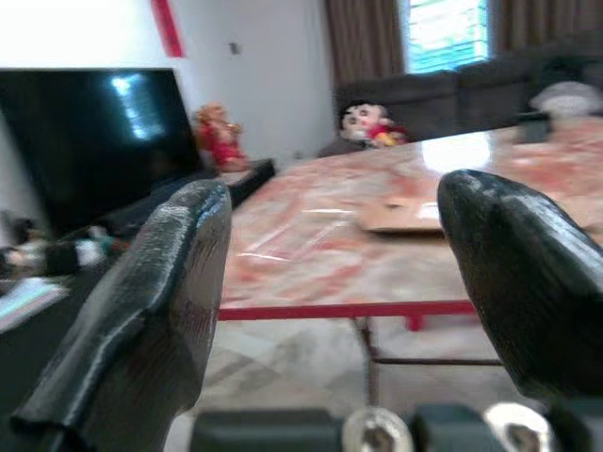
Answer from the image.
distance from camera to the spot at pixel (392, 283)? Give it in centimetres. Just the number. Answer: 43.4
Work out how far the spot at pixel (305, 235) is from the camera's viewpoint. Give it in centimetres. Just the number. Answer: 62.9
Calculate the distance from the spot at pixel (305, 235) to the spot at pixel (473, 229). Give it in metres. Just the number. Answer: 0.549
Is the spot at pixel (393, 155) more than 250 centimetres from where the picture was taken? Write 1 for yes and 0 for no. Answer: 0
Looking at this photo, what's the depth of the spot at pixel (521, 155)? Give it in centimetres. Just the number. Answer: 81.4
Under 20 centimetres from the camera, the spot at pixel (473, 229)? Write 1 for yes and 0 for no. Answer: 1
